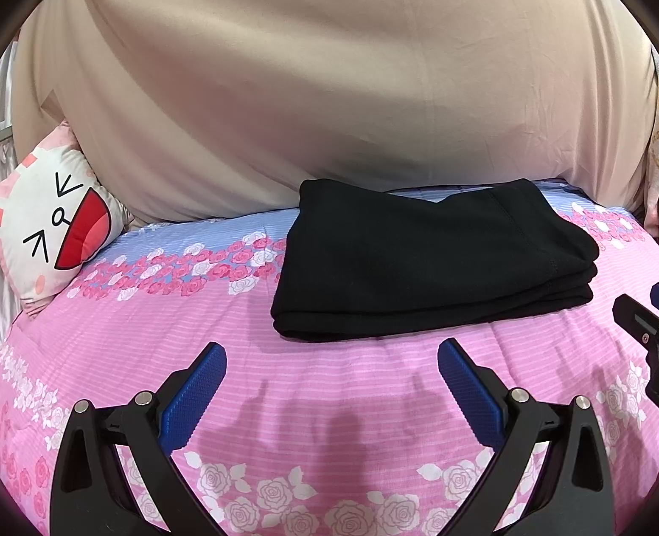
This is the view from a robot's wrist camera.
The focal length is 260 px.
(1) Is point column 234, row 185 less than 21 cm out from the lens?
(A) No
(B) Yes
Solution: (A)
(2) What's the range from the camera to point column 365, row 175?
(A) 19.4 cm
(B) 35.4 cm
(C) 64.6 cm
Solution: (B)
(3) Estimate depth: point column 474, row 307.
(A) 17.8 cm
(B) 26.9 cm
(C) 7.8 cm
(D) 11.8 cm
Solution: (A)
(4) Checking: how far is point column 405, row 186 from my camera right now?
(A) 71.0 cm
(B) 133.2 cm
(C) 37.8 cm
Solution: (C)
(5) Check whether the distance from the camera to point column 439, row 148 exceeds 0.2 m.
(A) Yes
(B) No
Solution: (A)
